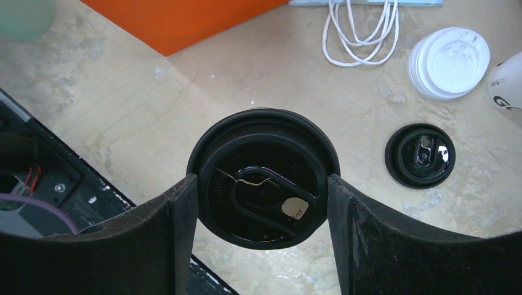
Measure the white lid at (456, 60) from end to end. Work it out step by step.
True size ≈ 7.7 cm
Opposite edges: (440, 88), (474, 32)
Apparent size = sqrt((474 - 440)^2 + (88 - 32)^2) = 66 px
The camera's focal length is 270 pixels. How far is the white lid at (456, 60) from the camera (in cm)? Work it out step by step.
Distance from the camera = focal length * true size / apparent size = 270 * 7.7 / 66 = 31.5 cm
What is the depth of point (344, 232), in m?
0.114
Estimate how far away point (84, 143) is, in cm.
41.5
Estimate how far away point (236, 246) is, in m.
0.391
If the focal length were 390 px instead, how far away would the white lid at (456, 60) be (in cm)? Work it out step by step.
Distance from the camera = focal length * true size / apparent size = 390 * 7.7 / 66 = 45.5 cm
